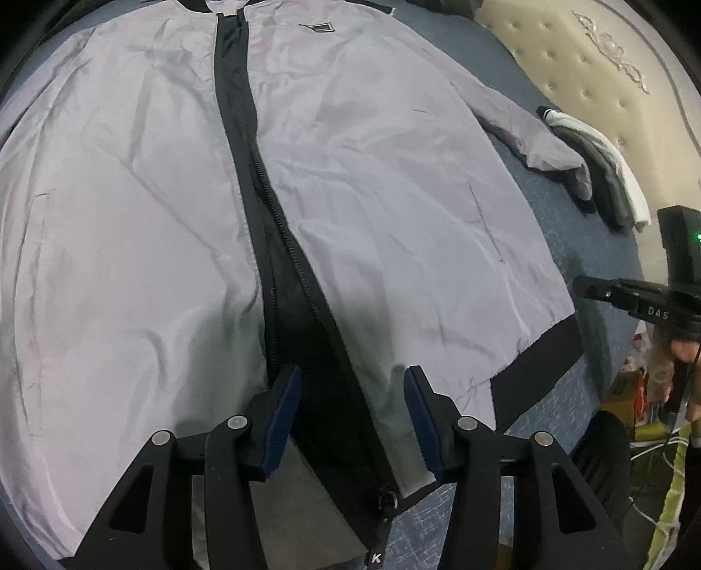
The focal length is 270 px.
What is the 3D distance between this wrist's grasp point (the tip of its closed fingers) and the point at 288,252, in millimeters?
67

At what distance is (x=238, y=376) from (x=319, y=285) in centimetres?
5.9

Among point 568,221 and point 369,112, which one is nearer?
point 369,112

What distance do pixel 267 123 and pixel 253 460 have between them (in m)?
0.183

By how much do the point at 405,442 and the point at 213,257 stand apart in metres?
0.138

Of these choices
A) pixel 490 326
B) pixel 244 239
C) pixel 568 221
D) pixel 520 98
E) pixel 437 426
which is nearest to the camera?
pixel 437 426

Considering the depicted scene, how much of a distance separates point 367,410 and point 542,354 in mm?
156

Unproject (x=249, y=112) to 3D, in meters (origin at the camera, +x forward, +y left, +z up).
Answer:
(0.148, 0.073, 0.132)

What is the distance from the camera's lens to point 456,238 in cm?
17.4

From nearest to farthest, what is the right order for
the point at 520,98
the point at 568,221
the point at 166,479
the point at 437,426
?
1. the point at 166,479
2. the point at 437,426
3. the point at 568,221
4. the point at 520,98

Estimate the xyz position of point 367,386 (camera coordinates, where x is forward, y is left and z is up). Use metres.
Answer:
(0.131, -0.007, -0.044)

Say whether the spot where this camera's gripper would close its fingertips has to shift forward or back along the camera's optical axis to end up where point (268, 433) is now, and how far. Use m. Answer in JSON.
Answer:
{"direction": "back", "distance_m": 0.058}

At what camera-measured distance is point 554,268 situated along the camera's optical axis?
8.74 inches

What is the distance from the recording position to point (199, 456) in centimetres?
6.2

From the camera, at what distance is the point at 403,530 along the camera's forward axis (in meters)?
0.123

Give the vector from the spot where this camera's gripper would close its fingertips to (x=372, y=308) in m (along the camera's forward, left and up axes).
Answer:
(0.009, -0.010, 0.030)

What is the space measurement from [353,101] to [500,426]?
0.267 m

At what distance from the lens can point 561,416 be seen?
19.6 centimetres

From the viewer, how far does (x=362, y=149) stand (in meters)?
0.168

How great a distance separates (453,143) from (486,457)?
24.8cm

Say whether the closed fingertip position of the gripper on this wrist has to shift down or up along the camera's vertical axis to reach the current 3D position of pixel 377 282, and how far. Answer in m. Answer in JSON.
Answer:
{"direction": "up", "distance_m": 0.043}

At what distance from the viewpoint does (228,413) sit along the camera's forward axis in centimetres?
10.6

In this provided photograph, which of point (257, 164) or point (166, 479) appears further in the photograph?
point (257, 164)

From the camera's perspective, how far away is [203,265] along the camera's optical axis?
0.392 feet

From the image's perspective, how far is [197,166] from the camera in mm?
125

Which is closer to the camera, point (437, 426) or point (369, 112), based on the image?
point (437, 426)

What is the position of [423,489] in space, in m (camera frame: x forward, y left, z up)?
(0.128, -0.042, -0.113)
